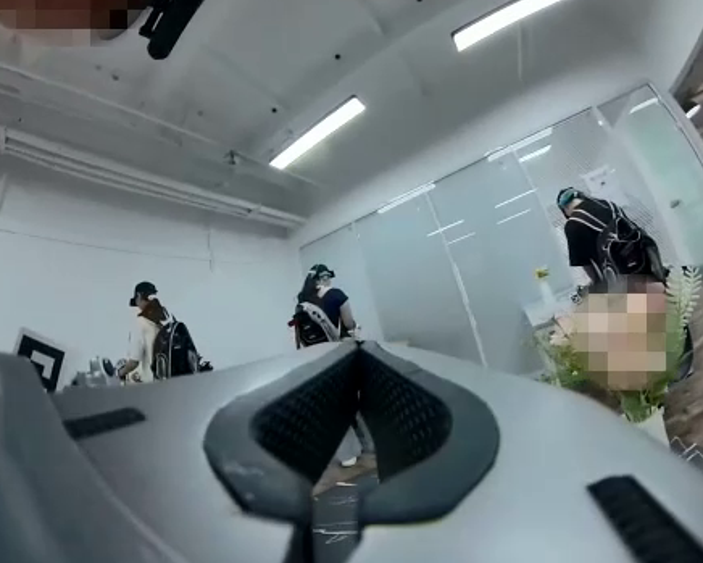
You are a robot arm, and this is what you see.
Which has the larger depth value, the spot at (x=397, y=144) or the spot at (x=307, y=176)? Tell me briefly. The spot at (x=307, y=176) is the farther one.
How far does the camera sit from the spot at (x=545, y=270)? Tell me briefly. Looks like 1.64 m.
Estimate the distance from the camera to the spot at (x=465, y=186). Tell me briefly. 2.44 m or so.
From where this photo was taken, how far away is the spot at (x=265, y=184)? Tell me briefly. 3.65 m or so.
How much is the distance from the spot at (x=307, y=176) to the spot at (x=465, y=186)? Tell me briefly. I get 2.45 m.
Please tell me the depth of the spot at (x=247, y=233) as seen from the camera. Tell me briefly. The depth is 3.53 m.
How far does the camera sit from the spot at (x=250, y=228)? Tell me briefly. The spot at (x=250, y=228) sits about 3.59 m away.
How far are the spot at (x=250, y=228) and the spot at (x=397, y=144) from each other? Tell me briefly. Roughly 2.55 m.
